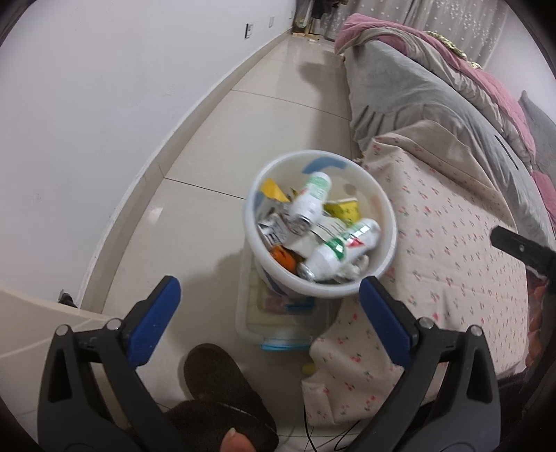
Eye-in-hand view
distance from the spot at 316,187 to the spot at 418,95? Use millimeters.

313 mm

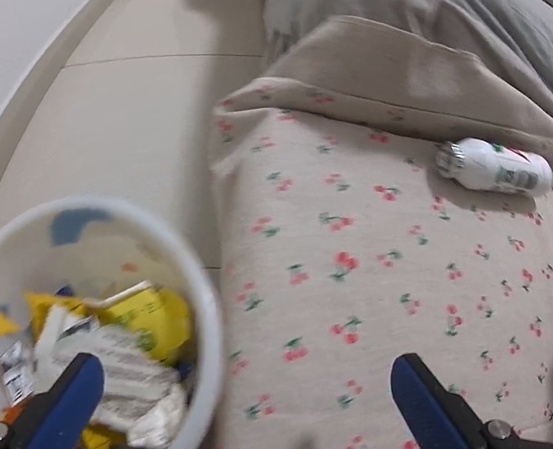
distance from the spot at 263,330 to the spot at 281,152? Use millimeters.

112 mm

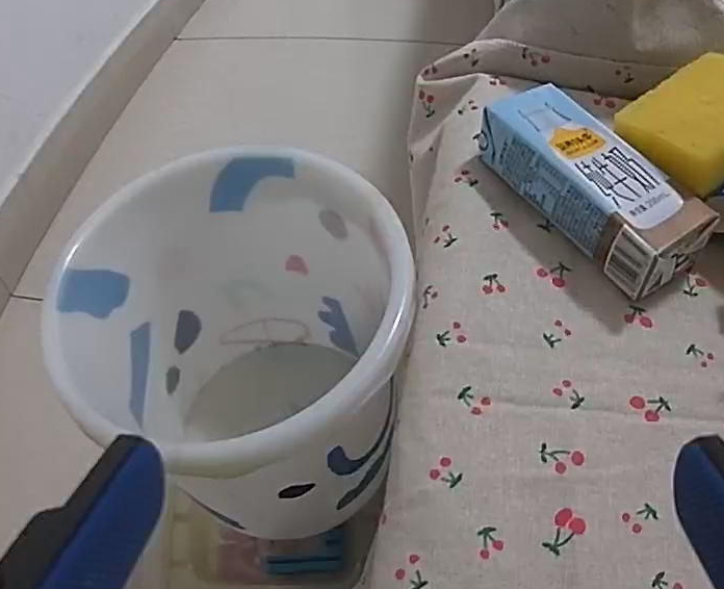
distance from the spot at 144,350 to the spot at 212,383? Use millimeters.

88 mm

